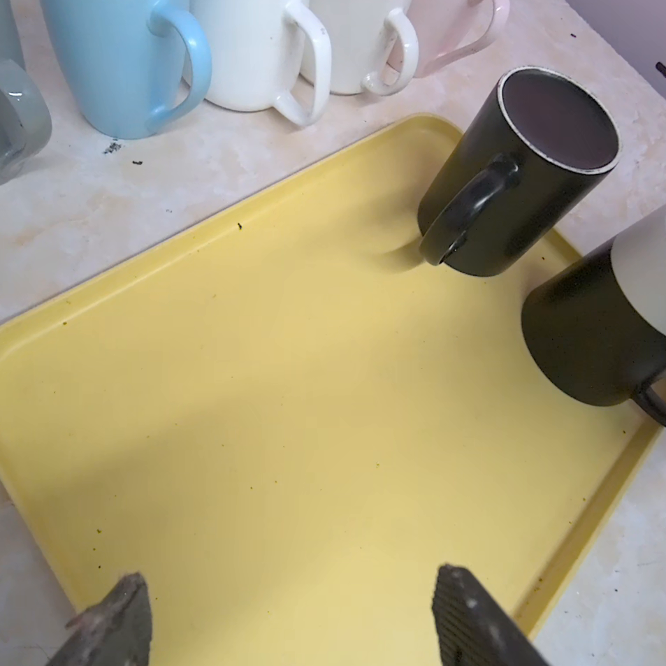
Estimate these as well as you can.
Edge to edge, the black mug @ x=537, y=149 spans 72 mm.
